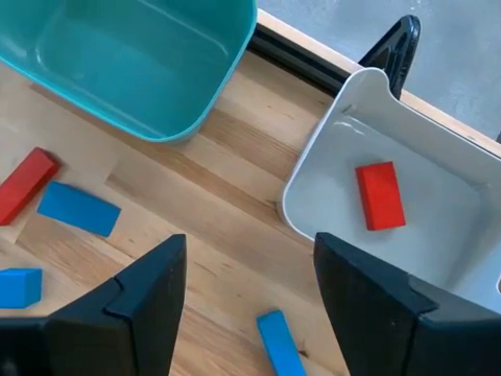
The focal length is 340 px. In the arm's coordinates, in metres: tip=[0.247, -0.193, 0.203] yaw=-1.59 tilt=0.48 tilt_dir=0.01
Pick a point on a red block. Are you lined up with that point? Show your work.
Red block: pixel (39, 167)
Going straight down, the gripper lands at: (236, 236)
Gap right in the picture: about -0.180 m
Gap up in the picture: about 0.062 m
Picture right, in the arm's axes = (cos(yaw), sin(yaw)) = (cos(-1.59), sin(-1.59)) = (-0.019, -1.000)
Picture up, in the arm's axes = (-sin(yaw), cos(yaw)) = (1.000, -0.019)
Move = gap right * picture right + gap up * picture up = -0.180 * (-0.019, -1.000) + 0.062 * (1.000, -0.019) = (0.065, 0.179) m
Target = tip + move = (0.247, -0.193) + (0.065, 0.179) = (0.312, -0.014) m
Length of the move = sqrt(0.065^2 + 0.179^2) = 0.190 m
Lined up (within 0.02 m)? 0.190 >= 0.02, so no
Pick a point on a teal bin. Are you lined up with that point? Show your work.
Teal bin: pixel (136, 57)
Going straight down, the gripper lands at: (236, 236)
Gap right in the picture: about -0.099 m
Gap up in the picture: about 0.173 m
Picture right, in the arm's axes = (cos(yaw), sin(yaw)) = (cos(-1.59), sin(-1.59)) = (-0.019, -1.000)
Picture up, in the arm's axes = (-sin(yaw), cos(yaw)) = (1.000, -0.019)
Move = gap right * picture right + gap up * picture up = -0.099 * (-0.019, -1.000) + 0.173 * (1.000, -0.019) = (0.175, 0.096) m
Target = tip + move = (0.247, -0.193) + (0.175, 0.096) = (0.422, -0.097) m
Length of the move = sqrt(0.175^2 + 0.096^2) = 0.200 m
Lined up (within 0.02 m)? 0.200 >= 0.02, so no
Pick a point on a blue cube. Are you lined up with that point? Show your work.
Blue cube: pixel (15, 282)
Going straight down, the gripper lands at: (236, 236)
Gap right in the picture: about -0.190 m
Gap up in the picture: about -0.040 m
Picture right, in the arm's axes = (cos(yaw), sin(yaw)) = (cos(-1.59), sin(-1.59)) = (-0.019, -1.000)
Picture up, in the arm's axes = (-sin(yaw), cos(yaw)) = (1.000, -0.019)
Move = gap right * picture right + gap up * picture up = -0.190 * (-0.019, -1.000) + (-0.040) * (1.000, -0.019) = (-0.036, 0.191) m
Target = tip + move = (0.247, -0.193) + (-0.036, 0.191) = (0.211, -0.002) m
Length of the move = sqrt((-0.036)^2 + 0.191^2) = 0.194 m
Lined up (within 0.02 m)? 0.194 >= 0.02, so no
